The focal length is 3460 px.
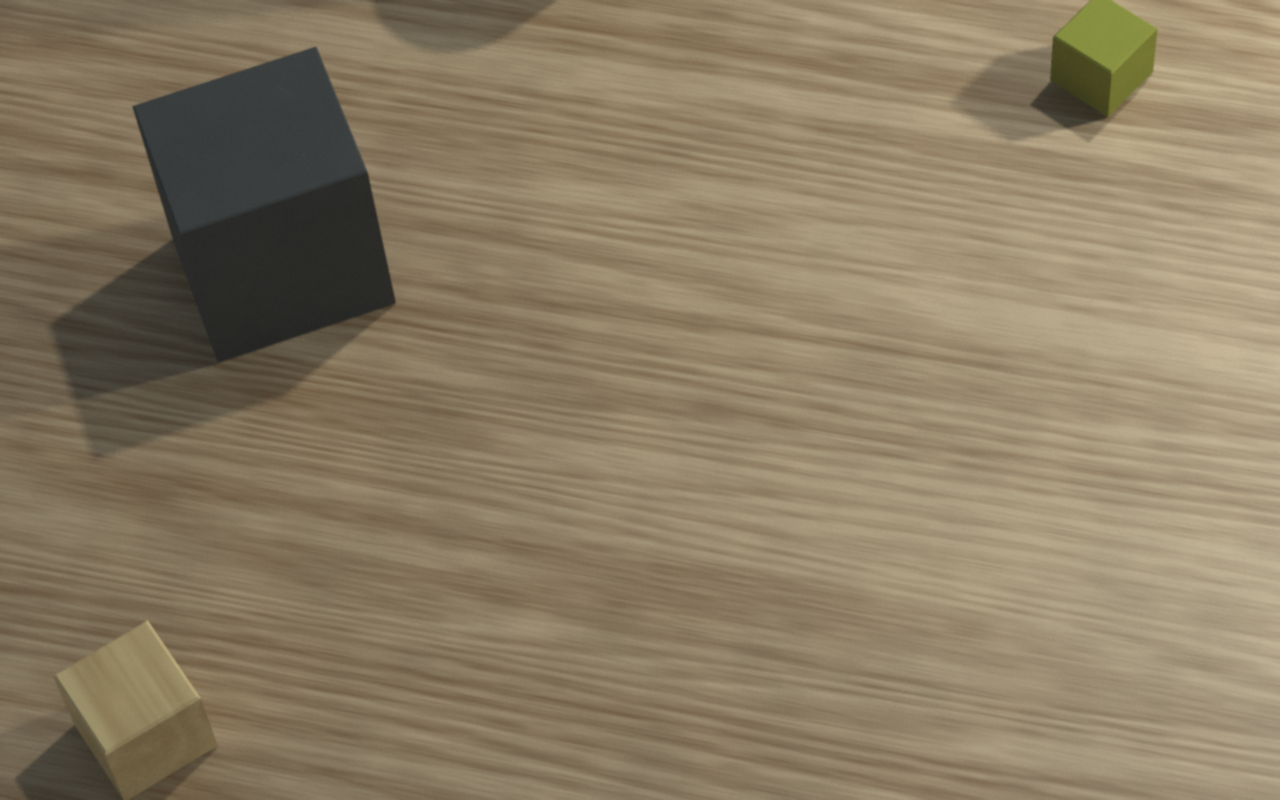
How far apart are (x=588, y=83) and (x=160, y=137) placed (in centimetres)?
21.7

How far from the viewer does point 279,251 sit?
143.6 cm

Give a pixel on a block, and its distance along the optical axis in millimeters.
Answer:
(136,710), 1347 millimeters

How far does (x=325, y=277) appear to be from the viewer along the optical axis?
146.2cm

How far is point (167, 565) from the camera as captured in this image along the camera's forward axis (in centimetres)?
143.1

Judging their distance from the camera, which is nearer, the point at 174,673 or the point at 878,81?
the point at 174,673

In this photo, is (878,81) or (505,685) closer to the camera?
(505,685)

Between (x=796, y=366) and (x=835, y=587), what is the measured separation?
0.11m

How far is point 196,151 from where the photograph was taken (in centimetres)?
142.5

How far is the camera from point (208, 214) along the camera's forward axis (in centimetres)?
140.7

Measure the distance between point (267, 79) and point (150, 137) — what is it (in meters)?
0.06

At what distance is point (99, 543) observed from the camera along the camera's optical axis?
1439mm

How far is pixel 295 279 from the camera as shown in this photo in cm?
145.5

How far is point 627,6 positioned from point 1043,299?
246mm

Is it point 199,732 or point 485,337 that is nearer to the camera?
point 199,732

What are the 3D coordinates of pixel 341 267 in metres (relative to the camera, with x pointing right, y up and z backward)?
(-0.126, 0.056, -1.460)

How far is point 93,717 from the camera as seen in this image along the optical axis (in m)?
1.35

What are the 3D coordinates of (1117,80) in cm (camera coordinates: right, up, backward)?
(20.8, 13.9, -150.8)
